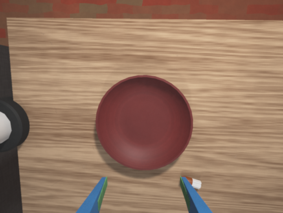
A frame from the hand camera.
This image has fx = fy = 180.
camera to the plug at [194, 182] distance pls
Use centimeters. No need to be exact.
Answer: Roughly 29 cm.
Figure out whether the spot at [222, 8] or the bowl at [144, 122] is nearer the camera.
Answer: The bowl at [144, 122].
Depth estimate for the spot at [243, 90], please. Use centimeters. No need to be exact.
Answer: Roughly 27 cm.
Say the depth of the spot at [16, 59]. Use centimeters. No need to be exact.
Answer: Roughly 29 cm.
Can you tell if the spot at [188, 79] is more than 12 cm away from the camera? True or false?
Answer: True.
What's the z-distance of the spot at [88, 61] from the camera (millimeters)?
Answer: Roughly 280 mm.
